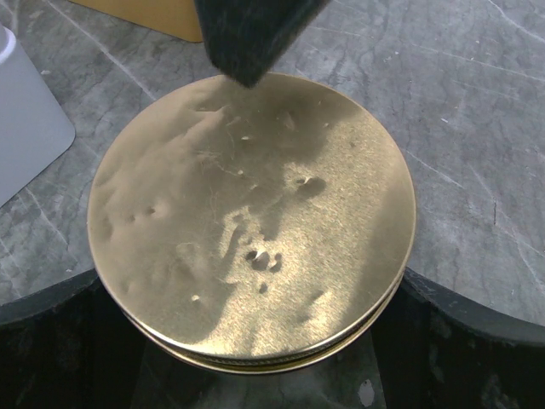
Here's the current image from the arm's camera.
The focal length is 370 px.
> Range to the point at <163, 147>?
Maybe 97 millimeters.
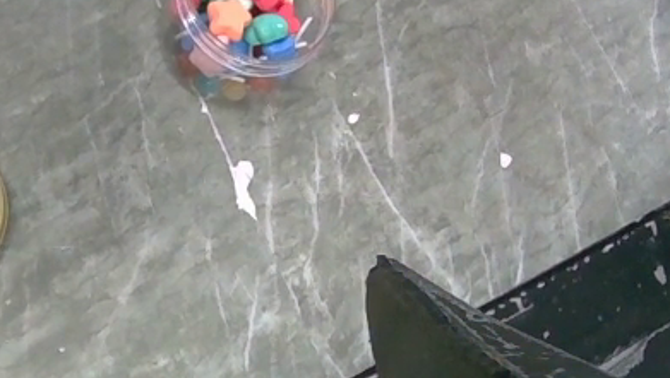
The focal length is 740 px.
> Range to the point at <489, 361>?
Maybe 95 millimeters.
